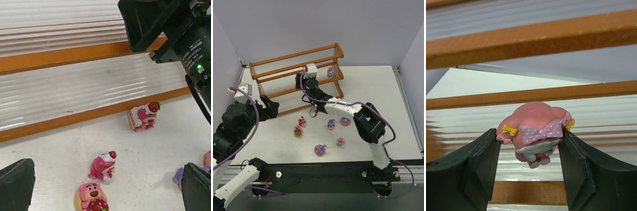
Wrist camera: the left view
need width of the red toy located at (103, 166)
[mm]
39 mm

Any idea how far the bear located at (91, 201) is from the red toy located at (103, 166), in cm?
5.8 cm

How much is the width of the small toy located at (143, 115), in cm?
5.6 cm

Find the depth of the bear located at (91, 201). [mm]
432 mm

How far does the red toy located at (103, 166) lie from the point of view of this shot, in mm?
444 mm

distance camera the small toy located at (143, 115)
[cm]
51.4 cm

